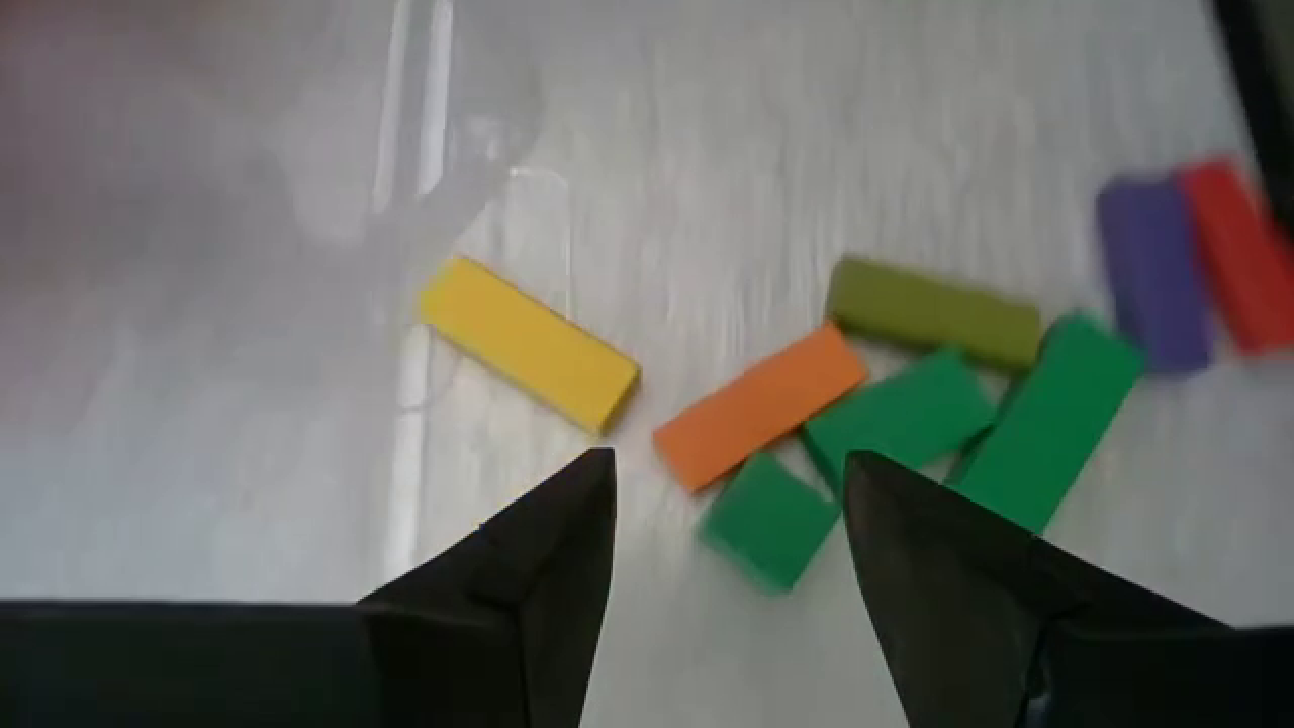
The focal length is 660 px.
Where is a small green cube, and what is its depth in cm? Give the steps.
Location: (771, 518)
Endpoints: (725, 489), (812, 556)
Apparent span = sqrt((812 - 725)^2 + (556 - 489)^2) = 110 px
Actual span: about 3.2 cm
Depth = focal length * actual span / apparent span = 660 * 3.2 / 110 = 19.2 cm
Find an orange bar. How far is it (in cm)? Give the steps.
Location: (815, 371)
Endpoints: (668, 467), (848, 347)
Apparent span = sqrt((848 - 668)^2 + (467 - 347)^2) = 216 px
Actual span: about 7.3 cm
Depth = focal length * actual span / apparent span = 660 * 7.3 / 216 = 22.3 cm
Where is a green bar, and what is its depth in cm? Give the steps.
Location: (1018, 474)
Endpoints: (1008, 395), (1092, 449)
Apparent span = sqrt((1092 - 1008)^2 + (449 - 395)^2) = 100 px
Actual span: about 3.1 cm
Depth = focal length * actual span / apparent span = 660 * 3.1 / 100 = 20.5 cm
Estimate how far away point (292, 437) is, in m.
0.22
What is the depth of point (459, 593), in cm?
6.2
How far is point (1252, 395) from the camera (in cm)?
24.0
